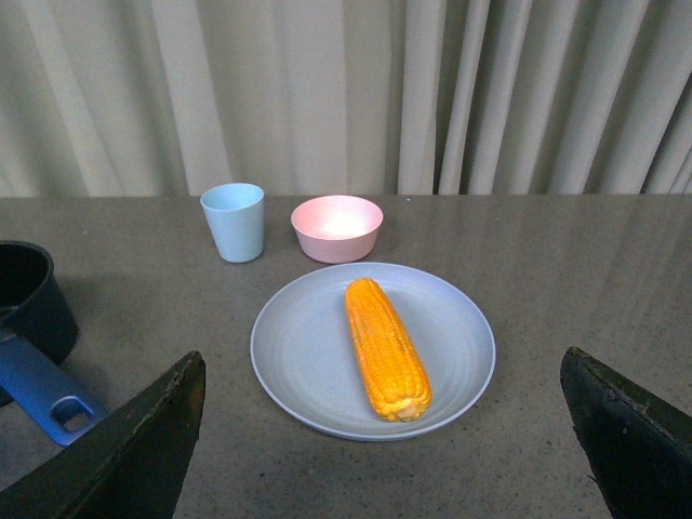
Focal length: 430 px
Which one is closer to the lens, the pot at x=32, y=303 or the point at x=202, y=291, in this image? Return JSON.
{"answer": "pot at x=32, y=303"}

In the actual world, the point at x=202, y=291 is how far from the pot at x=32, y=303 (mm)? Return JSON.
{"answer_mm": 168}

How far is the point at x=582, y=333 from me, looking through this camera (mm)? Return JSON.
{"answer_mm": 436}

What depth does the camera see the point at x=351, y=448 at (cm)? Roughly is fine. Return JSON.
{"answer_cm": 33}

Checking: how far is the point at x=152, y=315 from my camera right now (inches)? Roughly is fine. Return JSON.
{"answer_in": 18}

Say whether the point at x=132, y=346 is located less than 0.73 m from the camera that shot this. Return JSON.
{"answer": true}

